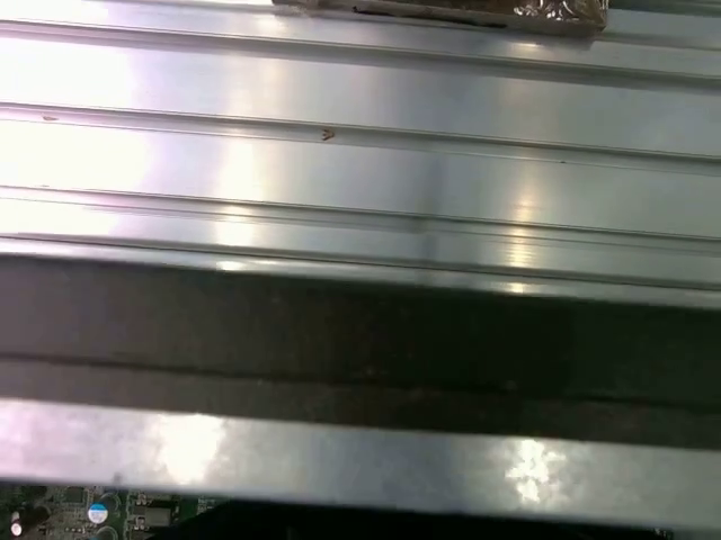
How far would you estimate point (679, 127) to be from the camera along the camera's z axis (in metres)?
0.213

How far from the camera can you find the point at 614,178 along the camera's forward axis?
0.708ft

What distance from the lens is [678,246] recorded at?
0.717 ft

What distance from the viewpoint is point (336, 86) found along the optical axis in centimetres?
21.4

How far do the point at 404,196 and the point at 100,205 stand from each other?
14.9 cm

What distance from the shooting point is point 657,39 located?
214 millimetres

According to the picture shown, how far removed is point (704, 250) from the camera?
218mm

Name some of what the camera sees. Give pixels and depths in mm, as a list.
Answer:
- ribbed table (361, 169): 217 mm

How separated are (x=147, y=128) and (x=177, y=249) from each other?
0.060 meters

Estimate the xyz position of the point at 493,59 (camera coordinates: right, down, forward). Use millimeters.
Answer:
(65, -104, 213)

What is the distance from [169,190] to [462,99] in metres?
0.148

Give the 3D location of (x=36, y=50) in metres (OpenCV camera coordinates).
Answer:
(-0.154, -0.108, 0.211)

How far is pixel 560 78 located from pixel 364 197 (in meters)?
0.111

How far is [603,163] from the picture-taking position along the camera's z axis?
0.216 m

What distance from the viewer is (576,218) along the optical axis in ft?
0.715
